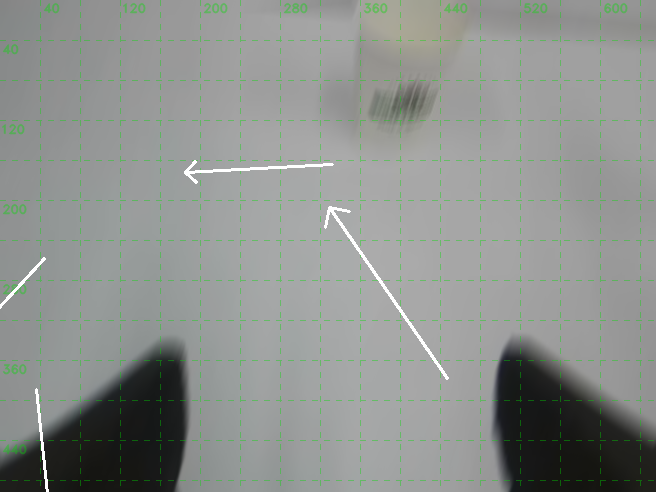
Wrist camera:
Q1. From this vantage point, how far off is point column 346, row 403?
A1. Around 36.4 cm.

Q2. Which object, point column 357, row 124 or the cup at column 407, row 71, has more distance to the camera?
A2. Point column 357, row 124.

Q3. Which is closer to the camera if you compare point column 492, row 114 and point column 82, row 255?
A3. Point column 82, row 255.

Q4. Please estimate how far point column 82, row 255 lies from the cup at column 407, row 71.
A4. Around 27.6 cm.

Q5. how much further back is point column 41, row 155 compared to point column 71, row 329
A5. Around 9.6 cm.

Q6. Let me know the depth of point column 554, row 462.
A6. Around 9.0 cm.

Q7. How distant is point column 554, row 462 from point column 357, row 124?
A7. Around 44.9 cm.

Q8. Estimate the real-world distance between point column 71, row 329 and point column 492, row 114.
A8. Around 41.7 cm.

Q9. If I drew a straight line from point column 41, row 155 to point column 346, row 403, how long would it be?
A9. Around 32.4 cm.

